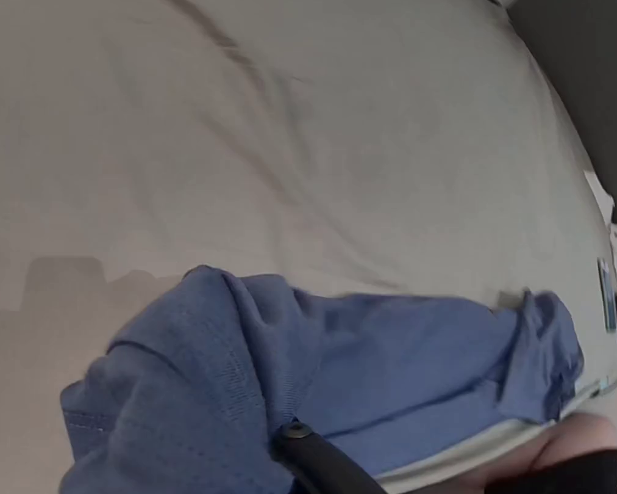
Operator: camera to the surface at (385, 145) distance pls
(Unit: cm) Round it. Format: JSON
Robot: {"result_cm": 37}
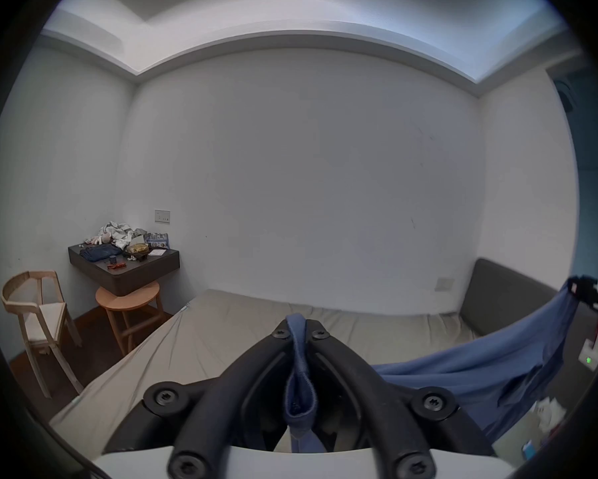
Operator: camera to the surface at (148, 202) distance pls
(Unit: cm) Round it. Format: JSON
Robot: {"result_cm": 123}
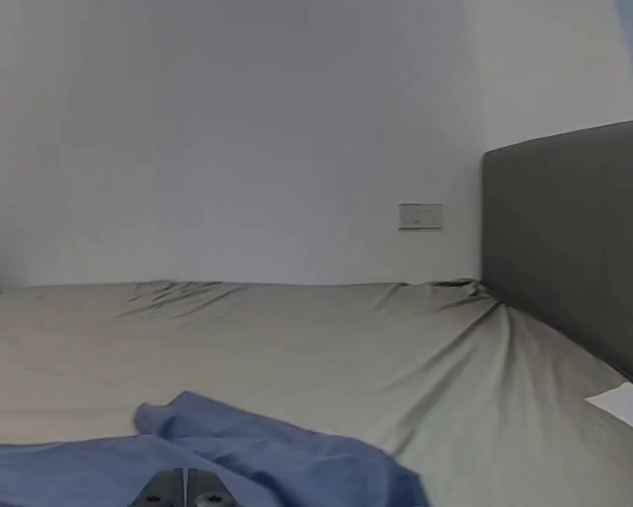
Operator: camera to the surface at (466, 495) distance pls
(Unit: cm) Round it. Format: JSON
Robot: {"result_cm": 40}
